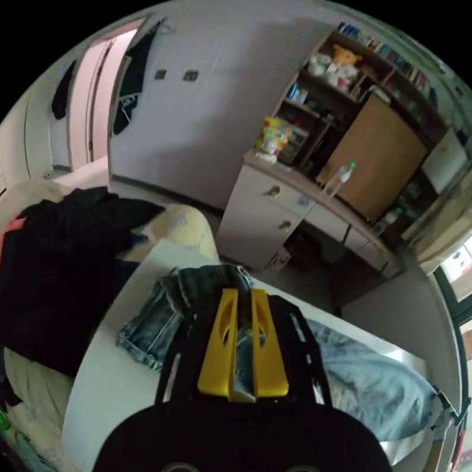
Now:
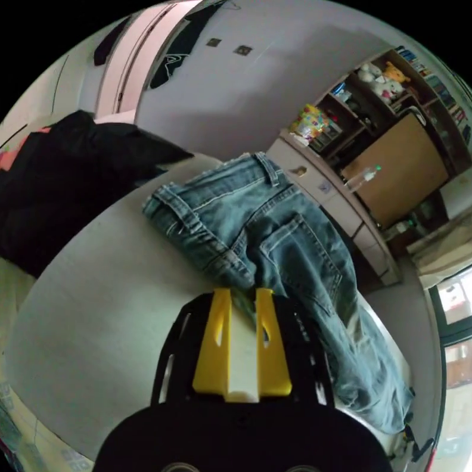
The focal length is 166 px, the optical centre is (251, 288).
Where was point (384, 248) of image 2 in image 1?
[377, 243]
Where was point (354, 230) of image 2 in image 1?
[343, 233]
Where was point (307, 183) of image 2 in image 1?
[284, 201]
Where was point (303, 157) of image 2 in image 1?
[273, 177]
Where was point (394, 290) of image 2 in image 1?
[397, 280]
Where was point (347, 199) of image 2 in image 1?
[327, 206]
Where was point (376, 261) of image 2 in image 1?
[373, 258]
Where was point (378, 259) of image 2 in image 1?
[374, 255]
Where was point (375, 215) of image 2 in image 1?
[362, 211]
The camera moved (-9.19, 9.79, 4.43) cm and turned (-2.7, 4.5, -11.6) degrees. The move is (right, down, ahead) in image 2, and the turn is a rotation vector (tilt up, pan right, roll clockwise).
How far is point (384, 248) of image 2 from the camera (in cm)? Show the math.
Match in image 1: (377, 243)
Lens distortion: too large to triangulate
Depth ~ 85.1 cm
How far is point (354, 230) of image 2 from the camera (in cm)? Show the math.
Match in image 1: (343, 233)
Lens distortion: too large to triangulate
Depth ~ 85.4 cm
